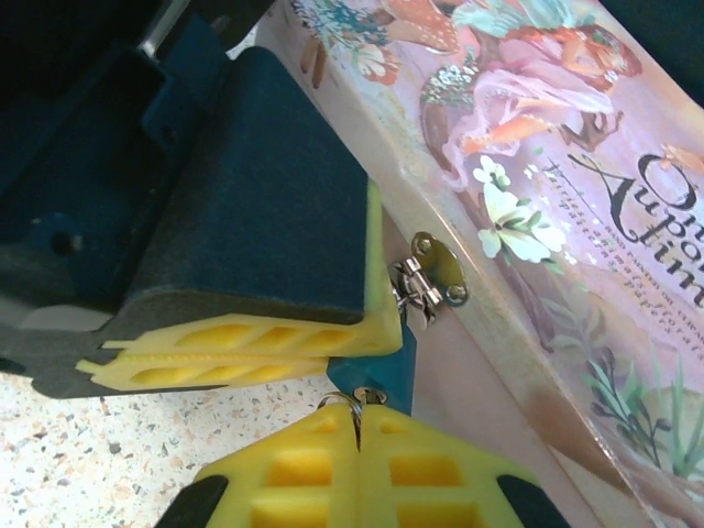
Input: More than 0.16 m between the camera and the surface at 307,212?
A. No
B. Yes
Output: A
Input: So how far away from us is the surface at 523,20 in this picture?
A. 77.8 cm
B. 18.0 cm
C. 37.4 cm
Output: B
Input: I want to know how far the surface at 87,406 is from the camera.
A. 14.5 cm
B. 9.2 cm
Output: A
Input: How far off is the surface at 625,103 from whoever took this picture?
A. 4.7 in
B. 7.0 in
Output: B
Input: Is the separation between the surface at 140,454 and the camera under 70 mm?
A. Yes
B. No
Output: B
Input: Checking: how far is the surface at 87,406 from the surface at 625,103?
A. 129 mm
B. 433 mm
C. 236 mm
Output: C
